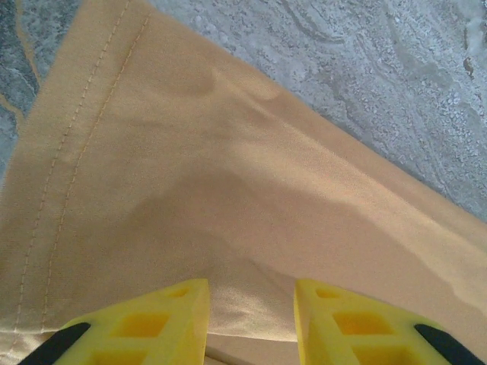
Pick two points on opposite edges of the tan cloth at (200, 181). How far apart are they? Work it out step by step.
Physical size ≈ 17.8 cm
Edge pixels: (5, 181), (418, 183)
Size in the image = √((418 - 5)² + (183 - 181)²) = 413 px
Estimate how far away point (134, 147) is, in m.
0.109
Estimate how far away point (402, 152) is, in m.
0.149
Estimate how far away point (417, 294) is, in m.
0.166
